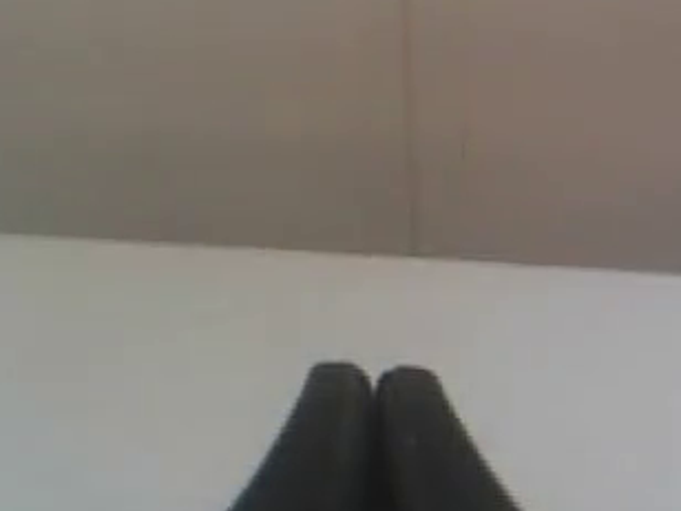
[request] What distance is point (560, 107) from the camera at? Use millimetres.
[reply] approx. 863 millimetres
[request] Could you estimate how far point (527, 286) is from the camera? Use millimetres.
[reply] approx. 748 millimetres
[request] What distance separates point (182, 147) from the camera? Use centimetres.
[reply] approx. 96.4 centimetres
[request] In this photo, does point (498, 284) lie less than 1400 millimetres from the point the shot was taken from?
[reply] yes
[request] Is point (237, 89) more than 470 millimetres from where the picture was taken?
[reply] yes
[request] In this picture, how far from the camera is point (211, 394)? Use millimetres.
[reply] approx. 672 millimetres
